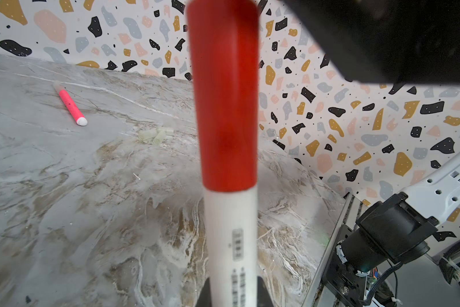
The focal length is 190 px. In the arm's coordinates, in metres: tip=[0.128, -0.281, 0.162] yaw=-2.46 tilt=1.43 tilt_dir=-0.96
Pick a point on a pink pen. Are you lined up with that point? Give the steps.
Pink pen: at (81, 121)
Where the gripper would land, going straight down: below the picture
Offset right in the picture ≈ -0.235 m
Offset up in the picture ≈ 0.293 m
Picture right, in the arm's axes = (cos(yaw), sin(yaw)) = (cos(-2.46), sin(-2.46)) = (-0.777, -0.630)
Picture up, in the arm's axes = (-sin(yaw), cos(yaw)) = (0.630, -0.777)
Move = offset right × picture right + offset up × picture up = -0.235 × (-0.777, -0.630) + 0.293 × (0.630, -0.777) = (0.367, -0.080) m
Goal = tip + move = (0.128, -0.281) + (0.367, -0.080) = (0.495, -0.361) m
Distance to move = √(0.367² + (-0.080)²) = 0.376 m
Lined up (within 0.02 m)? 0.376 ≥ 0.02, so no
